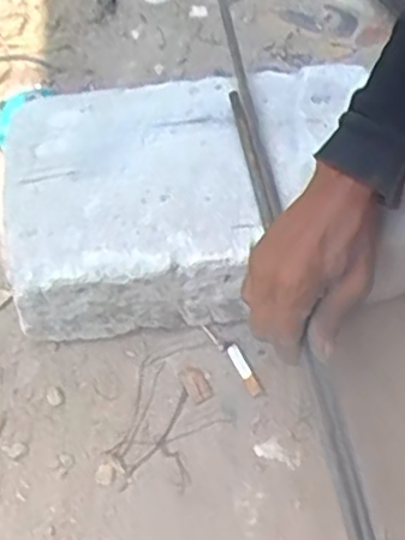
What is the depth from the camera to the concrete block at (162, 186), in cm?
63.5
